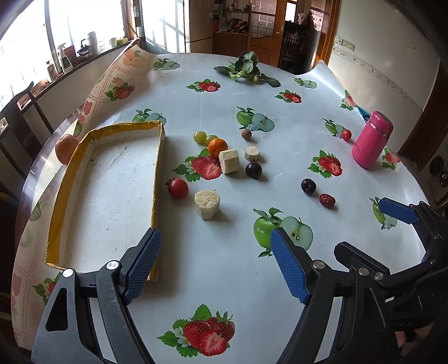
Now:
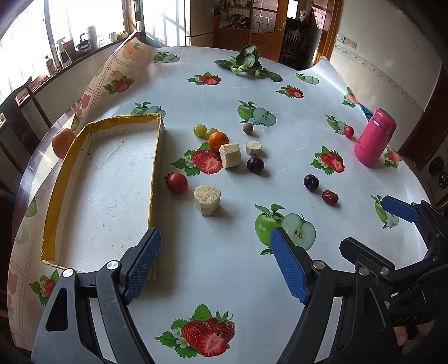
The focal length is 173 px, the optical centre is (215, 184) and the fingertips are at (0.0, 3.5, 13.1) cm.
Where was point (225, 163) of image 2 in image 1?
[224, 169]
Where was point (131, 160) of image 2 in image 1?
[134, 166]
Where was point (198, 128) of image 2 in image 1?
[198, 135]
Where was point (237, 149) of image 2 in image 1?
[236, 155]
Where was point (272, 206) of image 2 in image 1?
[270, 209]
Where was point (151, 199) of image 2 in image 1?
[153, 204]
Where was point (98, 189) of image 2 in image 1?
[101, 194]
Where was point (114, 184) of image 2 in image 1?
[117, 190]
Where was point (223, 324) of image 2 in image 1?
[223, 324]
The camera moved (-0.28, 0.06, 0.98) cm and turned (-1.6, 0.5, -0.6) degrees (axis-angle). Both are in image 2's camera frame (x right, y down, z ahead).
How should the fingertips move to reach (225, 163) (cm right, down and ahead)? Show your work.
Same point in image 1: (224, 169)
Lens distortion: small
With the camera's turn undone = (224, 169) rotated by (1.6, -0.5, 0.6) degrees = (223, 164)
Shift in x = 223 - 225 = -2 px, too small to triangulate
Depth ≈ 27.1 cm
Right of the camera = (x - centre x) · depth / focal length = (225 - 215) · 27.1 / 173 = 1.6 cm
Down from the camera = (y - centre y) · depth / focal length = (163 - 184) · 27.1 / 173 = -3.3 cm
Offset = (right, down, depth) - fingertips = (1.6, -3.3, 27.1) - (0.0, 3.5, 13.1) = (1.6, -6.8, 14.0) cm
Between the fingers? no
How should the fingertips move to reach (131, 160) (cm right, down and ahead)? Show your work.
Same point in image 1: (134, 166)
Lens distortion: small
With the camera's turn undone = (134, 166) rotated by (1.6, -0.5, 0.6) degrees = (132, 160)
Shift in x = 132 - 131 = 1 px, too small to triangulate
Depth ≈ 28.8 cm
Right of the camera ≈ -15.3 cm
Down from the camera ≈ -4.3 cm
Offset = (right, down, depth) - fingertips = (-15.3, -4.3, 28.8) - (0.0, 3.5, 13.1) = (-15.3, -7.8, 15.7) cm
Between the fingers? no
